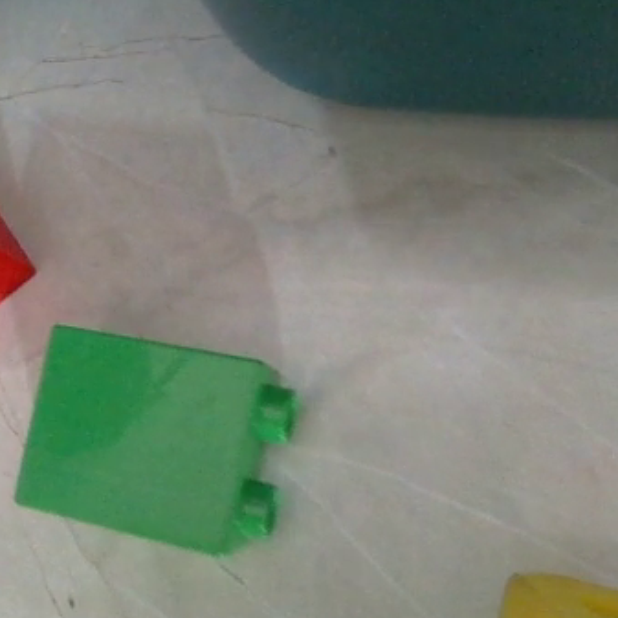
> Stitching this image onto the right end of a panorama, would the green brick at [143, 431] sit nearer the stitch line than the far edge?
yes
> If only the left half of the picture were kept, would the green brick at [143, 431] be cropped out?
no
